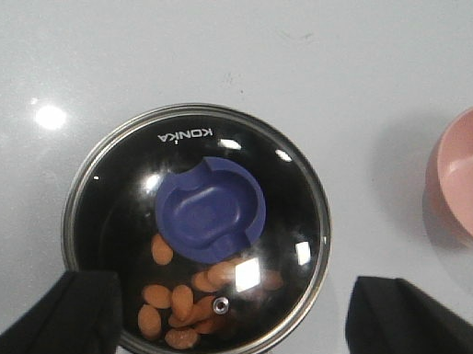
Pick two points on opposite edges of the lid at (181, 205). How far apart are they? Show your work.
Real size ≈ 17.3 cm
Edges: (125, 124), (276, 342)
Apparent size = √((276 - 125)² + (342 - 124)²) = 265 px
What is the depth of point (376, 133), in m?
0.429
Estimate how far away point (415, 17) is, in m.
0.472
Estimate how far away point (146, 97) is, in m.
0.406
